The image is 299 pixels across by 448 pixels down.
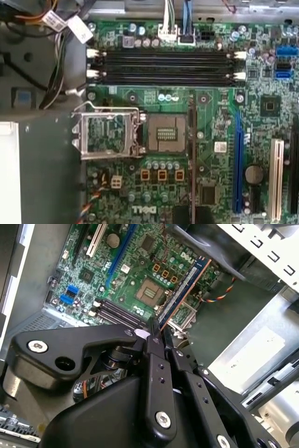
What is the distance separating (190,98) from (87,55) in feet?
0.37

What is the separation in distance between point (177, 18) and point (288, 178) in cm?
21.0

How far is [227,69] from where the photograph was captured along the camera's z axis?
341 mm

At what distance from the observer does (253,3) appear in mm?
333

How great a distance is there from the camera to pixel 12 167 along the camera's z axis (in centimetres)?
21.9

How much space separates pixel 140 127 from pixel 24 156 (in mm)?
148

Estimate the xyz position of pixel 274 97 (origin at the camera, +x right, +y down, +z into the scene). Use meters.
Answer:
(0.134, -0.015, 0.346)

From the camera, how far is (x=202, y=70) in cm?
34.3

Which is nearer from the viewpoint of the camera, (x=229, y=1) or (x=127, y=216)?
(x=229, y=1)

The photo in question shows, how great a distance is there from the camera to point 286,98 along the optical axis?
346 millimetres

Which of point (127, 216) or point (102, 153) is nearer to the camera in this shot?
point (102, 153)

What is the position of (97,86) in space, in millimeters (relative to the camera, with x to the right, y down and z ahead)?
(-54, -26, 354)

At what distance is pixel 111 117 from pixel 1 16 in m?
0.14

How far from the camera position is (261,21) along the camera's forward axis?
0.35 metres

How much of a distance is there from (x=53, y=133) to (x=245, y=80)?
0.20 meters

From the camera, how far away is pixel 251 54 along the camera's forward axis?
0.34 meters

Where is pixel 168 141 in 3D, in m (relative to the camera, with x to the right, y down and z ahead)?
(0.020, 0.031, 0.354)

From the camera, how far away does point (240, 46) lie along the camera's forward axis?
344 mm

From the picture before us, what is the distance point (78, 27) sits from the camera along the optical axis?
318 mm

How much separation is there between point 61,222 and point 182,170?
0.13 meters
